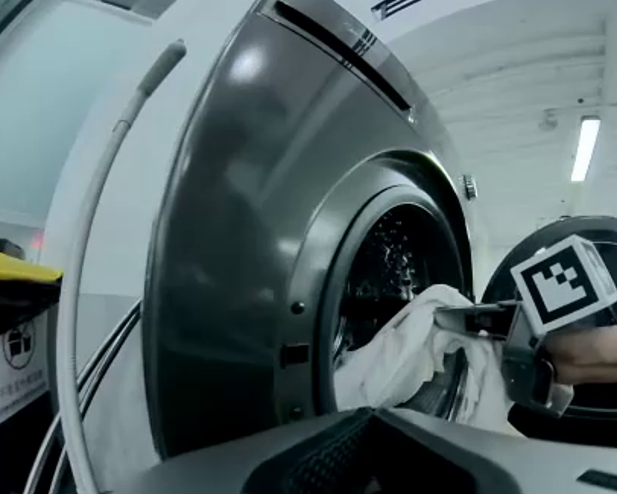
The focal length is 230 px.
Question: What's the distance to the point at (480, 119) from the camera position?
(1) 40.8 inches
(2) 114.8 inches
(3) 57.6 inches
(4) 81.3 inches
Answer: 4

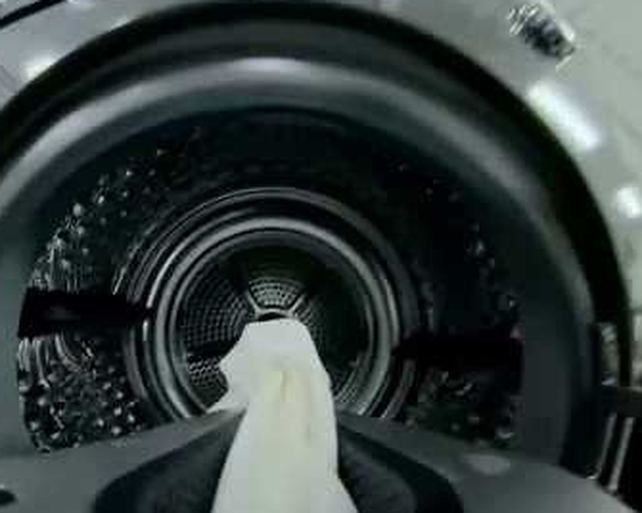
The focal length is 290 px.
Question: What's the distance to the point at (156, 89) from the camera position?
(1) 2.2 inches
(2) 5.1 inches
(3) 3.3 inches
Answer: 2

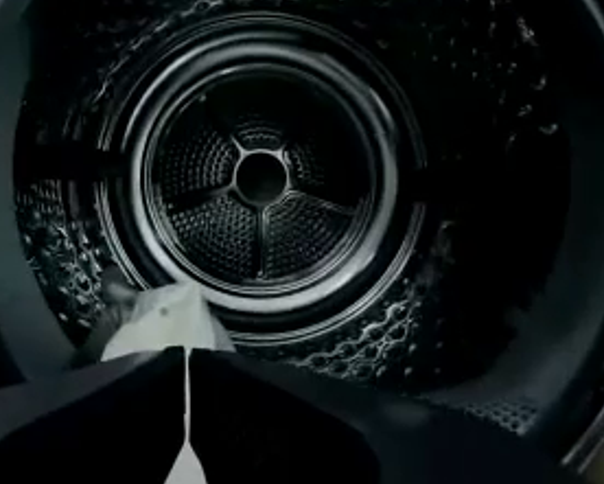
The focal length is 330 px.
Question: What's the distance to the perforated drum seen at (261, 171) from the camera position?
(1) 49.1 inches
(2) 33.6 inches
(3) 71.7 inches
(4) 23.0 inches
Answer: 4

